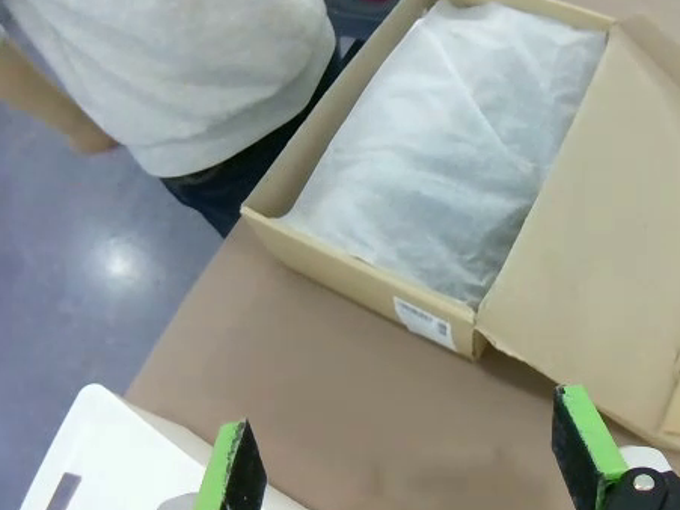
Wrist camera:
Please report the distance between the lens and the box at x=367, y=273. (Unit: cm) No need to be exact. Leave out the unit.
40
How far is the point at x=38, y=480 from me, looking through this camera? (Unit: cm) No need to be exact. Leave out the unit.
37
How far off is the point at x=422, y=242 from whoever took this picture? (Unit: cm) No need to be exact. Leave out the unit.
44
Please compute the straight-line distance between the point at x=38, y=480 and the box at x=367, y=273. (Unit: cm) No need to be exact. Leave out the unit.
32
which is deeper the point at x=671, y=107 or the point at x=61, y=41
point at x=61, y=41
